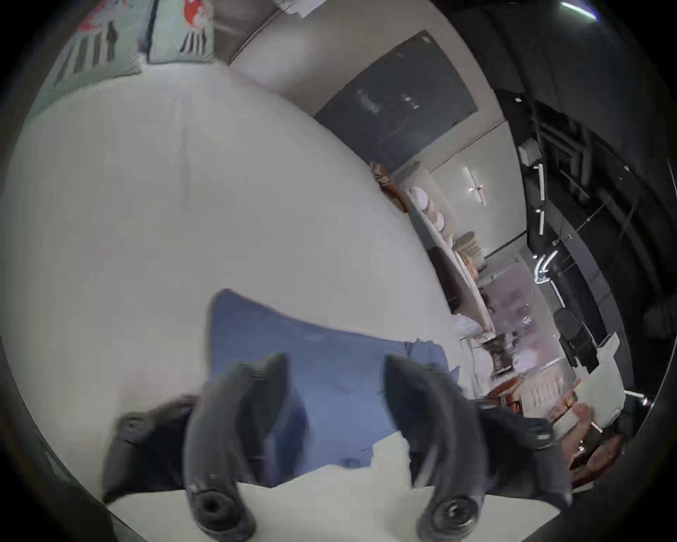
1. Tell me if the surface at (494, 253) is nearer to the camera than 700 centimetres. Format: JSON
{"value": true}
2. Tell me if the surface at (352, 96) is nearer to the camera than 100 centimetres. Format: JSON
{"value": false}
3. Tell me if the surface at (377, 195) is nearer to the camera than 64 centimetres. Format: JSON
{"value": false}
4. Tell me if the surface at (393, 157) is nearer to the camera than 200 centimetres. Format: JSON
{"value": false}
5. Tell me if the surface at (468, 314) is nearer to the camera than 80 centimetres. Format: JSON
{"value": false}
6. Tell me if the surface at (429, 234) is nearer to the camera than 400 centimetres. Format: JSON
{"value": true}
